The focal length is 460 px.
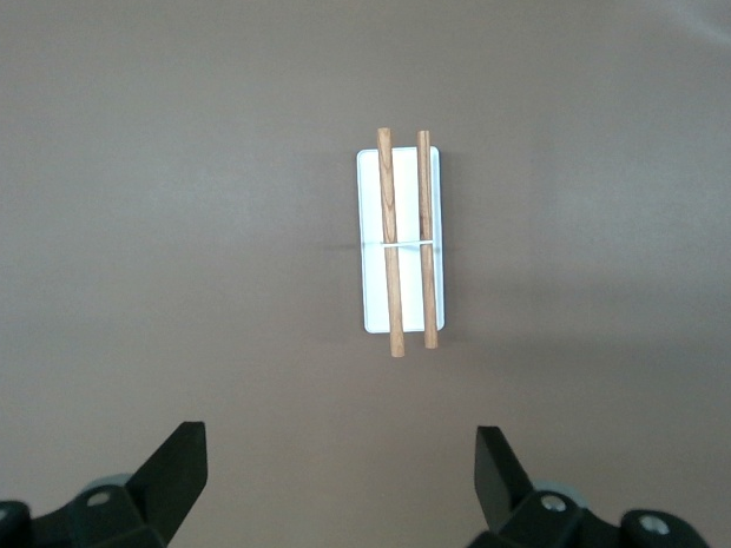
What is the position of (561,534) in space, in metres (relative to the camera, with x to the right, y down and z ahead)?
(0.041, 0.054, 0.093)

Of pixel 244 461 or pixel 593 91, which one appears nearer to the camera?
pixel 593 91

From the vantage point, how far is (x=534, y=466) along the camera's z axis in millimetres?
623

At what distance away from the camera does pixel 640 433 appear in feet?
2.012

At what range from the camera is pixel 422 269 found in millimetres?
511

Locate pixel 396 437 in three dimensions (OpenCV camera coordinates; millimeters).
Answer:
(43, 227, 630)

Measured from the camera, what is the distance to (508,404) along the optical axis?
61.9 cm

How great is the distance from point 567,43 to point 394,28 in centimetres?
22.1

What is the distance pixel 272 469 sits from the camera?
641mm

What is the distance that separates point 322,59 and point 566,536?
1.993 ft

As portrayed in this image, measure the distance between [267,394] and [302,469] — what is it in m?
0.119

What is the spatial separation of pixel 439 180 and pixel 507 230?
0.111 m

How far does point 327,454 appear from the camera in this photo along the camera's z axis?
636 millimetres

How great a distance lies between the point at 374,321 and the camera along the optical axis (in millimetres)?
609

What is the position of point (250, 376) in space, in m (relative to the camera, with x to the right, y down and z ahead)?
(-0.159, 0.142, 0.632)

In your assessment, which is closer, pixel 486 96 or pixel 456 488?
pixel 486 96

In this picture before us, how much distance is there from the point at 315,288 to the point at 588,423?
417mm

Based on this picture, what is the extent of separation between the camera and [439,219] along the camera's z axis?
60.0 centimetres

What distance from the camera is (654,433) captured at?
61.2cm

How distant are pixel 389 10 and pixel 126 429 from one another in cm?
67.3
